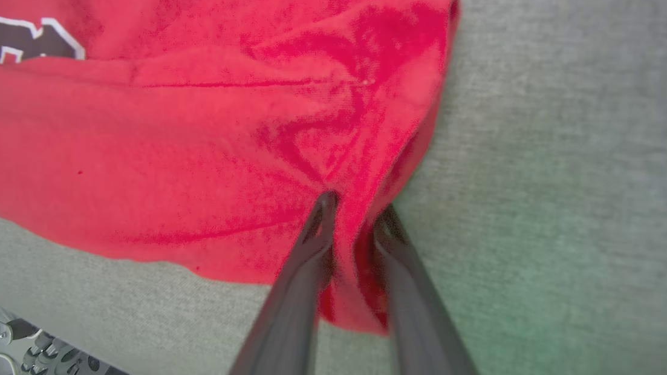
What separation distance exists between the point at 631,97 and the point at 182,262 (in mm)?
153

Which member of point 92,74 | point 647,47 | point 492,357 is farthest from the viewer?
point 92,74

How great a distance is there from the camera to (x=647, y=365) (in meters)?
0.074

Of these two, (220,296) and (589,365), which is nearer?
(589,365)

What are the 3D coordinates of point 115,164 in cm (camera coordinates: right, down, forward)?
(-8.5, -0.9, 11.9)

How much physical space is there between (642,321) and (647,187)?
0.038 m

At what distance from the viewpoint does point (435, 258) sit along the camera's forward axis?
90mm

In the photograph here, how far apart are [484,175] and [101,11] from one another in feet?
0.489

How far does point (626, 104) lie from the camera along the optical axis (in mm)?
68

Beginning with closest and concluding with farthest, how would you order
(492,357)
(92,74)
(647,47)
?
(647,47), (492,357), (92,74)

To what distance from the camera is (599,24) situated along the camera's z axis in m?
0.068

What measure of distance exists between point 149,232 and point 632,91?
163mm

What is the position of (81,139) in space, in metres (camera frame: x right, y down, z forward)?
(-0.101, -0.019, 0.121)

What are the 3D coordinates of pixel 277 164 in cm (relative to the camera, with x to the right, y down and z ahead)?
(-1.8, -0.7, 9.7)

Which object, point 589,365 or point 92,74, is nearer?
point 589,365

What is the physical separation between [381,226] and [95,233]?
126 millimetres

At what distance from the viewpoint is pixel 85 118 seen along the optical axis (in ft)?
0.381

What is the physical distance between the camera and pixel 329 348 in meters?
0.105

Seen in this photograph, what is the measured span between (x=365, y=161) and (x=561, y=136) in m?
0.053

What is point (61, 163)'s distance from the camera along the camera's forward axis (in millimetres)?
127

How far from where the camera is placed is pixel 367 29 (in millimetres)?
81

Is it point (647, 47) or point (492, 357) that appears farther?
point (492, 357)

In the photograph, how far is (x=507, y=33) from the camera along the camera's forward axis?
74mm
